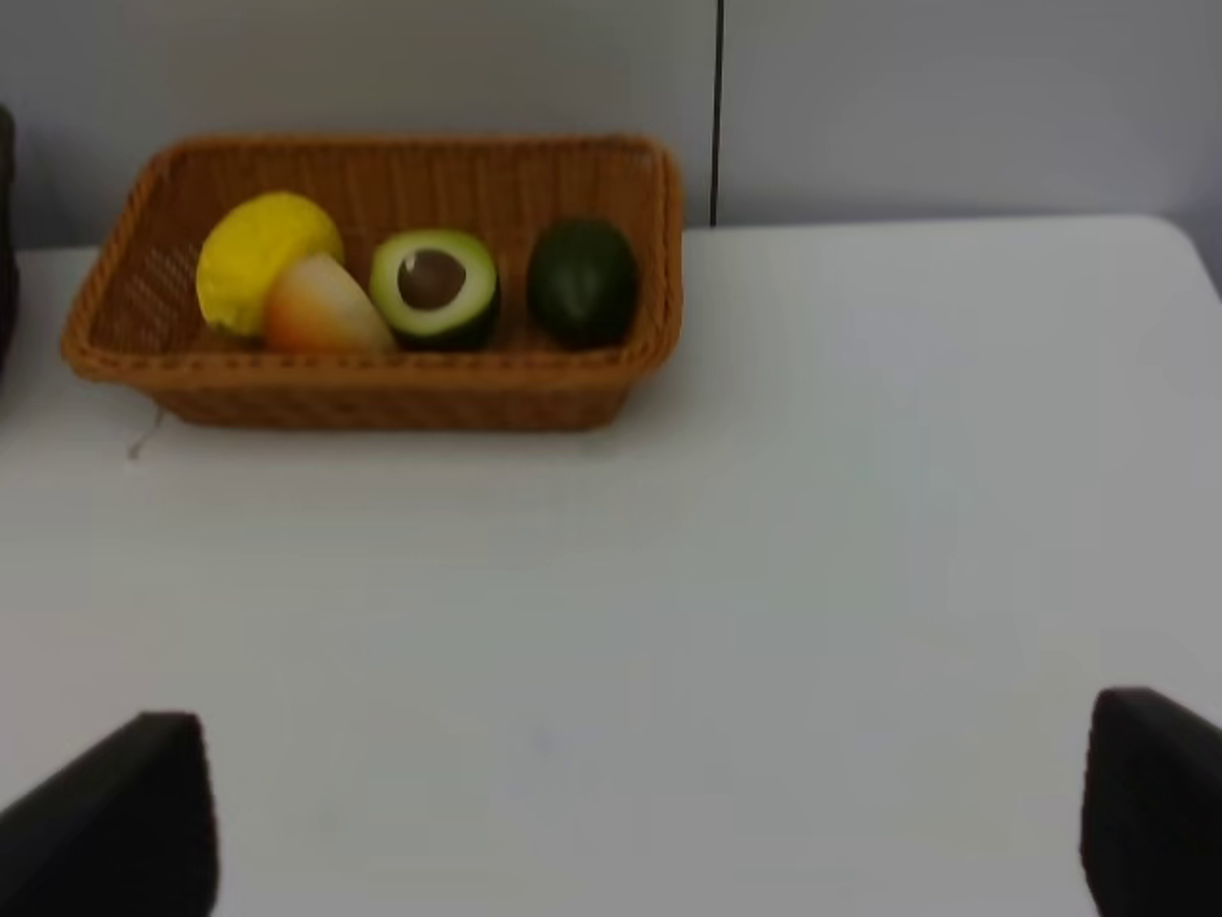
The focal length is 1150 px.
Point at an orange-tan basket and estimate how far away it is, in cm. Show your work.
Position in the image: (384, 392)
Opposite edges: (83, 283), (680, 283)
Size in the image = 680 − 83 = 597 px
True size ≈ 31.7 cm
Depth = focal length × true size ÷ size in the image = 1150 × 31.7 ÷ 597 = 61.1 cm
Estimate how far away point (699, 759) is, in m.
0.482
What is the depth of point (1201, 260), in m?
0.765
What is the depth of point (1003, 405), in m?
0.621
